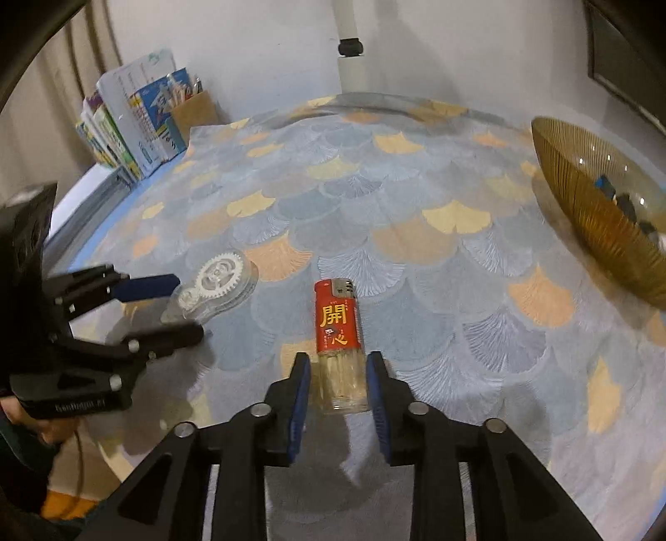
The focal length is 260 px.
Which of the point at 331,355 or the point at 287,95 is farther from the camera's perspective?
the point at 287,95

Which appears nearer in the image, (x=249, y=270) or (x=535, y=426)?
(x=535, y=426)

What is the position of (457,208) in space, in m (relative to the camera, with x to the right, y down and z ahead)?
(0.099, -0.070, 0.184)

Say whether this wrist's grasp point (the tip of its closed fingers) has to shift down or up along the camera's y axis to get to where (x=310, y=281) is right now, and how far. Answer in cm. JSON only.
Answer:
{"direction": "up", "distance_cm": 4.5}

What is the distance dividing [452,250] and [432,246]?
15 millimetres

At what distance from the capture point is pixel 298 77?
34.7 centimetres

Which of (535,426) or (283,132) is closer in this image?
(535,426)

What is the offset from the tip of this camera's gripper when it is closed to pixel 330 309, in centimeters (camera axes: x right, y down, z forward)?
(-0.4, -2.8, 0.8)

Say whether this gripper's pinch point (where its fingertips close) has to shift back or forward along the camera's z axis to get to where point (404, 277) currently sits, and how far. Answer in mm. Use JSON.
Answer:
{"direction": "forward", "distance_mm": 26}

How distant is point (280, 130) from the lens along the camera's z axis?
342mm

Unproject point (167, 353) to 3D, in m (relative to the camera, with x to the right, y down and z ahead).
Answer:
(-0.099, 0.035, 0.125)

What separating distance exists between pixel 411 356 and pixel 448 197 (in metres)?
0.145

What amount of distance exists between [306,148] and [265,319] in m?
0.236

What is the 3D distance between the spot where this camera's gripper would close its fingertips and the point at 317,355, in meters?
0.013

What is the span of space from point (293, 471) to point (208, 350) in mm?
91

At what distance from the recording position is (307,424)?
0.114 metres

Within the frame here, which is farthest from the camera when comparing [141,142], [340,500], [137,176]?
[137,176]

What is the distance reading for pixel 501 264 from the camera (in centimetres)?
14.7

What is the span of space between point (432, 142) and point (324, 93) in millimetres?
252

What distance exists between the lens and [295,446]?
6.8 cm

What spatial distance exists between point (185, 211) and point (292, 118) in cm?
22.6

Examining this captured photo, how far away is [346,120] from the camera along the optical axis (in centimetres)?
29.9

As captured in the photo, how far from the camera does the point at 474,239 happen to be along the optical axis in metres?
0.163

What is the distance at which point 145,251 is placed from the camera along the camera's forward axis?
23.2 centimetres

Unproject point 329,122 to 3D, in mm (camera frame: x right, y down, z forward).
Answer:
(-9, -243, 304)

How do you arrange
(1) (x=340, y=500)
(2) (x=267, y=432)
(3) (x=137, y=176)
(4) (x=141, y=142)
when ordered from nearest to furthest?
(2) (x=267, y=432)
(1) (x=340, y=500)
(4) (x=141, y=142)
(3) (x=137, y=176)

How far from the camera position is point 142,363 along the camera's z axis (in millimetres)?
109
